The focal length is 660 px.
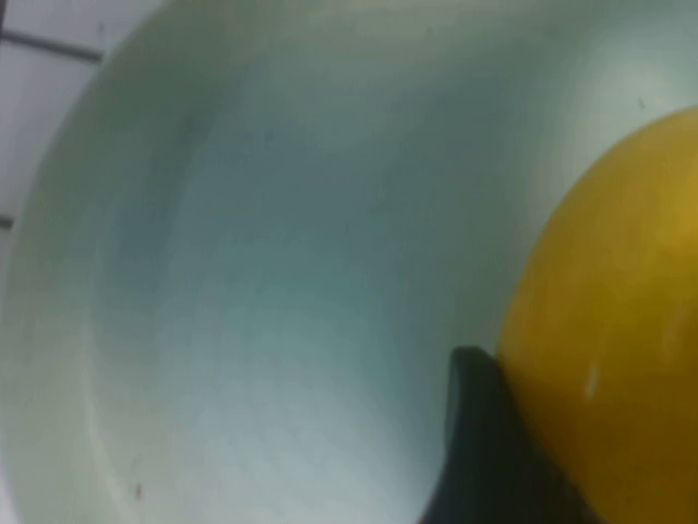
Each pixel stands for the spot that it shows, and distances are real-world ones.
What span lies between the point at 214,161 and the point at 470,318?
7.5 cm

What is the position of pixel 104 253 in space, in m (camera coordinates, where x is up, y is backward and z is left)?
(0.005, -0.159, 0.058)

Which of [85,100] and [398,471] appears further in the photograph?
[398,471]

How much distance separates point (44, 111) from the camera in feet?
0.497

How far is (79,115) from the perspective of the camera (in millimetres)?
146

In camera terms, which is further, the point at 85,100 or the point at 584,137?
the point at 584,137

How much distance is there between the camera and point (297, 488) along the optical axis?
16.9 cm

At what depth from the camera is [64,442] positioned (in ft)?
0.508

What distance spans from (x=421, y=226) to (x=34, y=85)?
0.098m

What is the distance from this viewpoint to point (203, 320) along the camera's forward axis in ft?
0.539

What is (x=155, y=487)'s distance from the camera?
0.164 metres

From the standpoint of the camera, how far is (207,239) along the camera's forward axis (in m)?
0.163

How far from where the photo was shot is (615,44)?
0.164 metres

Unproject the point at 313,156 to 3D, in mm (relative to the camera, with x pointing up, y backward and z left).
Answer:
(30, -164, 8)

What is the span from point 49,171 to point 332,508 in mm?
105

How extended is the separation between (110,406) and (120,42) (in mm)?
85

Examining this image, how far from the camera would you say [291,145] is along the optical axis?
163 mm

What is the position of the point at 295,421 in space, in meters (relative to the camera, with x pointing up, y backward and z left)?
(-0.037, -0.167, 0.013)

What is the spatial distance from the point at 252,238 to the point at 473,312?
0.193 feet

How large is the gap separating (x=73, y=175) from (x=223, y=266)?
39 mm

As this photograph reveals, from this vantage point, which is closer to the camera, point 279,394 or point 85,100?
point 85,100
